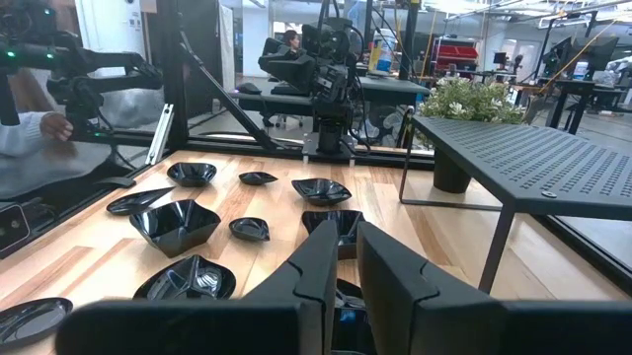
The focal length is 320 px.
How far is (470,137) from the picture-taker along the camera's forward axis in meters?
0.430

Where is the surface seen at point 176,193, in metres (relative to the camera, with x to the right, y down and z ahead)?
(-0.224, 0.023, 0.511)

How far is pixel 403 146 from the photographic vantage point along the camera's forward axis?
2.712 feet

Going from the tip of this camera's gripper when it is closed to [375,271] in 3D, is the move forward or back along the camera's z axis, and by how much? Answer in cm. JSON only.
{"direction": "back", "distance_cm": 2.5}

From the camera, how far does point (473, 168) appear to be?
0.318 metres

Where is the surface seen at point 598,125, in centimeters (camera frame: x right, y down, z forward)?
(274.2, -52.2, 309.0)

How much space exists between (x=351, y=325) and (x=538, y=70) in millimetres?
3784

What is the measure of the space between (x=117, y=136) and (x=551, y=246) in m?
0.885

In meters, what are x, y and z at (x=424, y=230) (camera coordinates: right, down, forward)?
(0.154, 0.073, 0.460)

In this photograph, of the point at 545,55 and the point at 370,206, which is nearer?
the point at 370,206

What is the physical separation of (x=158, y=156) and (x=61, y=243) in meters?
0.299

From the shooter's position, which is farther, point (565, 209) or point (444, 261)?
point (444, 261)

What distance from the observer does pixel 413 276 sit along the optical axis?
0.068 m

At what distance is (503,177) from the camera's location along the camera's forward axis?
29.6 centimetres

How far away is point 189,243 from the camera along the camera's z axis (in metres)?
0.378

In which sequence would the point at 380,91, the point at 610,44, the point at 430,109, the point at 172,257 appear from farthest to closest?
the point at 610,44 → the point at 380,91 → the point at 430,109 → the point at 172,257

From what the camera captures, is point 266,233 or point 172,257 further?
point 266,233

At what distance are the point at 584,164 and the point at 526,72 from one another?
352.4 centimetres

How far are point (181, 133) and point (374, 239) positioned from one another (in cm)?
73.9

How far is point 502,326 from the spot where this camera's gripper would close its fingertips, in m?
0.073

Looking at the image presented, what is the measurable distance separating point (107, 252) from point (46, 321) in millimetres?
102

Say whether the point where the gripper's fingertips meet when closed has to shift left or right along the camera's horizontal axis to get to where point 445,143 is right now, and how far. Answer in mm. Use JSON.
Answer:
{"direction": "right", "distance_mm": 147}

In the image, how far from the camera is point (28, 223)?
0.403 metres

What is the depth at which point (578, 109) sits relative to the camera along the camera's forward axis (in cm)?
309.0

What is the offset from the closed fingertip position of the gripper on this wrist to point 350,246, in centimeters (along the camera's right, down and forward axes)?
(3.0, 6.2, 28.1)

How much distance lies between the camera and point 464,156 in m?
0.343

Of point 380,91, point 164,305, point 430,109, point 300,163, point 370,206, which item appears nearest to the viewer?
point 164,305
